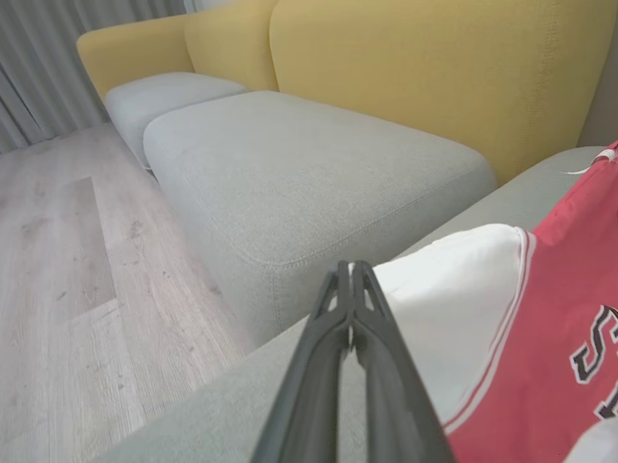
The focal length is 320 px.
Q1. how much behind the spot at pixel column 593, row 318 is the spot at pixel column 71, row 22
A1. by 233.5cm

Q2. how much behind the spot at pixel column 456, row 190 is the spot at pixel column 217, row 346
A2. by 21.1cm

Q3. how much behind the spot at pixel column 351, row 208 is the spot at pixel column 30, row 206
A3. by 115.8cm

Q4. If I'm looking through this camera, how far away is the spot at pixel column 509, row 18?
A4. I'd say 54.6cm.

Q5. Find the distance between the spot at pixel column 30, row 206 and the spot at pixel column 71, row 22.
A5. Close to 177.1cm.

